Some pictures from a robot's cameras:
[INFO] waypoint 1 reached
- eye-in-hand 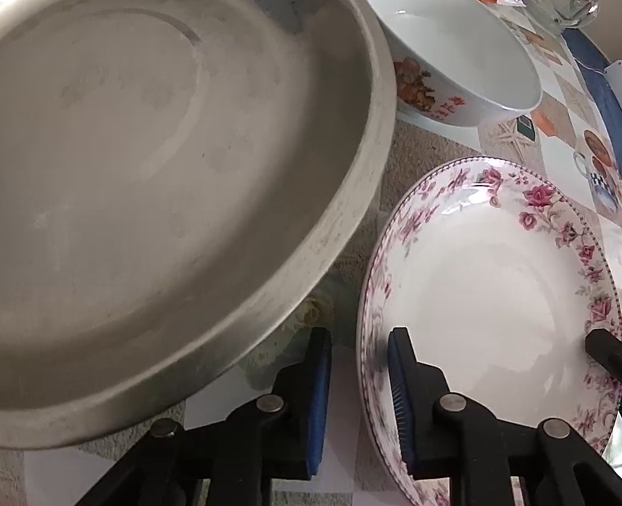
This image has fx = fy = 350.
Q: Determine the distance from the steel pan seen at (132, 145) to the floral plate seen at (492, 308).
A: 17.0 cm.
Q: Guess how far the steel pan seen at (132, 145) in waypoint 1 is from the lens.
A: 10.6 cm.
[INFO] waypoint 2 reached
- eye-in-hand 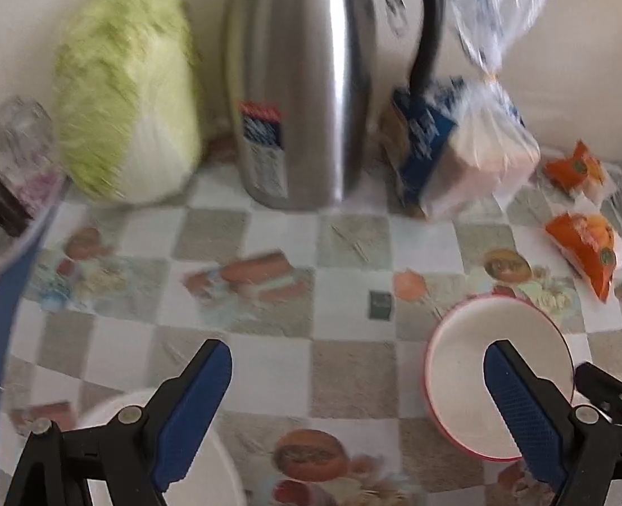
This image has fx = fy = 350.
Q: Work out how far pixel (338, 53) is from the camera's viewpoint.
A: 21.5 cm.
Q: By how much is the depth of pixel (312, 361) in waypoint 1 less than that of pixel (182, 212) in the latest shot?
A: 23.6 cm.
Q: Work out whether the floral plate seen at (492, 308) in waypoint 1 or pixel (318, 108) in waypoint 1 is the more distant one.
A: The floral plate seen at (492, 308) in waypoint 1.
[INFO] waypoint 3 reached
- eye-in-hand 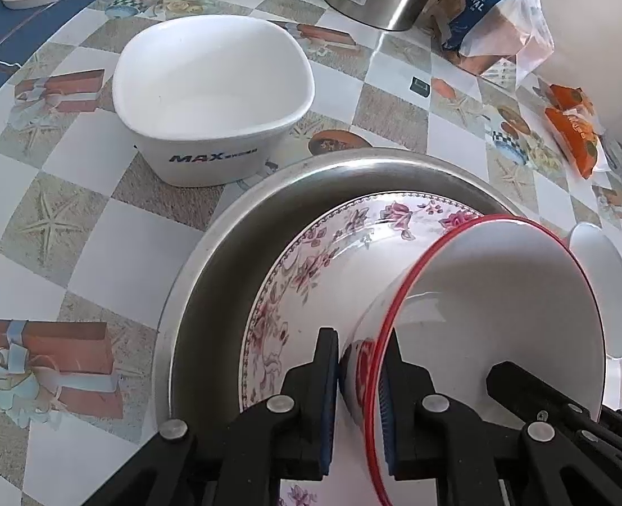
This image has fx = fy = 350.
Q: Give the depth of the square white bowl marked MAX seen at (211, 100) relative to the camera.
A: 23.0 cm.
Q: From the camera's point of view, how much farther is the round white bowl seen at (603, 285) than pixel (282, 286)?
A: 8.8 cm.
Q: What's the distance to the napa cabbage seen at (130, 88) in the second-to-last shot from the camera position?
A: 20.2 cm.
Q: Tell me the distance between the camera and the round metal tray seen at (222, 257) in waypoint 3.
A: 12.7 cm.
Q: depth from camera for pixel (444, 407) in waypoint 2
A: 23.2 cm.
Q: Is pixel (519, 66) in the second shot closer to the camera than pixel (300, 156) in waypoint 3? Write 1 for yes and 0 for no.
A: 0
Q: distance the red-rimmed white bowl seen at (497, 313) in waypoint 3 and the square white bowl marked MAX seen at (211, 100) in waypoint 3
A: 23.0 cm.
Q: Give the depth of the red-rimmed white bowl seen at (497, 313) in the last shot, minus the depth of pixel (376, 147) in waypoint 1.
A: 4.8 cm.
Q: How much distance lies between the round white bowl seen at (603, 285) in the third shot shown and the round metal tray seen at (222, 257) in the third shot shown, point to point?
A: 30.8 cm.
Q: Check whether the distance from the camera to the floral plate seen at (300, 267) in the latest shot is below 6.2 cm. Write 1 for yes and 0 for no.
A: 0
